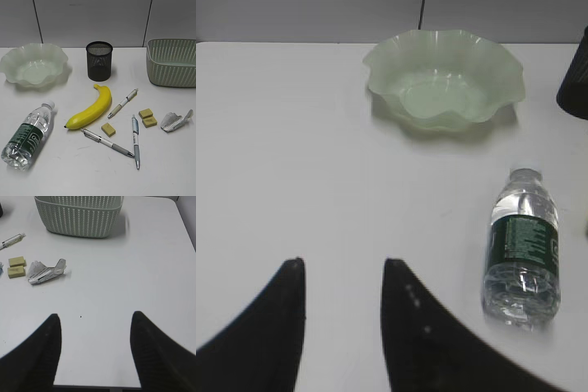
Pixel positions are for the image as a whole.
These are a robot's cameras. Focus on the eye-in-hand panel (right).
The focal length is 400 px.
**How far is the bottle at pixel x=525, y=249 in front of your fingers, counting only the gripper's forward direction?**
8.1in.

